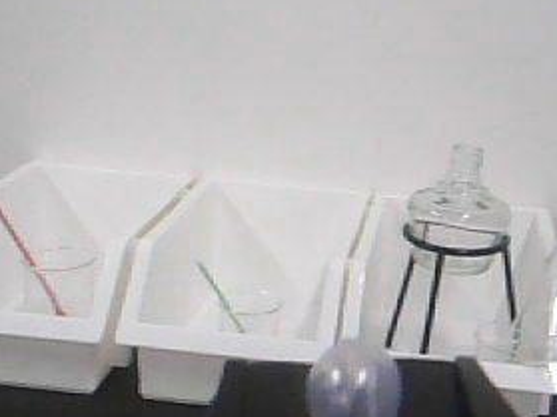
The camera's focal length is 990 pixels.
From where the picture was taken, the surface at (478, 114) is about 0.833 m away.
From where the picture was taken, the surface at (240, 316) is about 0.752 m away.
From where the picture was taken, the surface at (318, 92) is about 0.851 m away.
From where the picture was taken, the surface at (352, 184) is about 0.873 m away.
